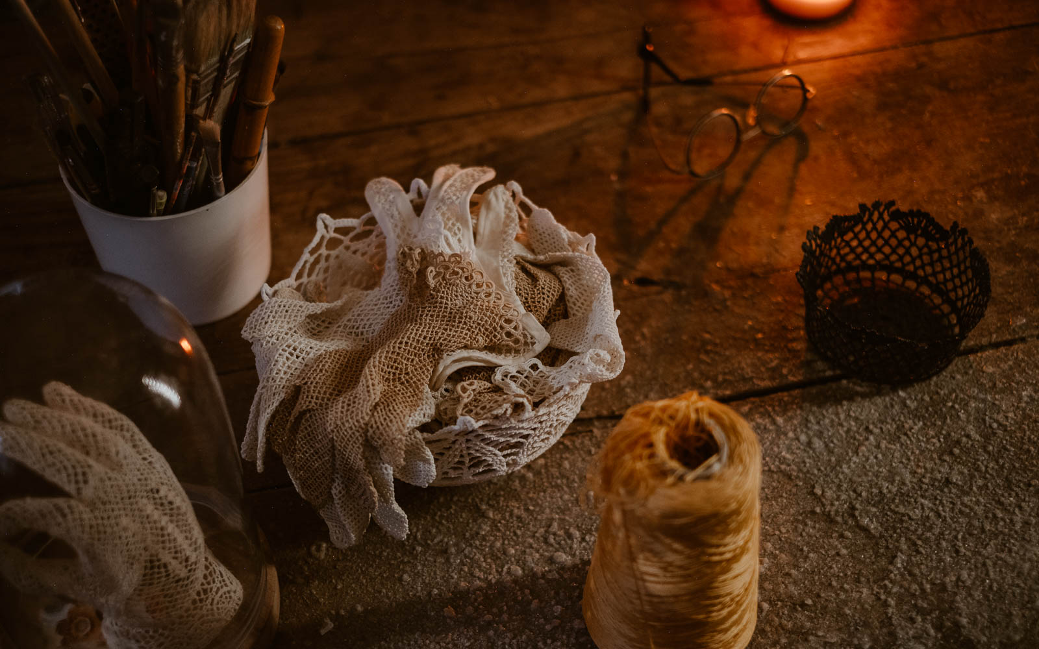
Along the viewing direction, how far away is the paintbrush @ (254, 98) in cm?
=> 78.0 centimeters.
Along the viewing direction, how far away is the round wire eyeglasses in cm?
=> 97.7 centimeters.
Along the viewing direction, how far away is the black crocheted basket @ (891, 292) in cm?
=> 90.1 centimeters.
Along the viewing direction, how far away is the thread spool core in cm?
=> 65.2 centimeters.
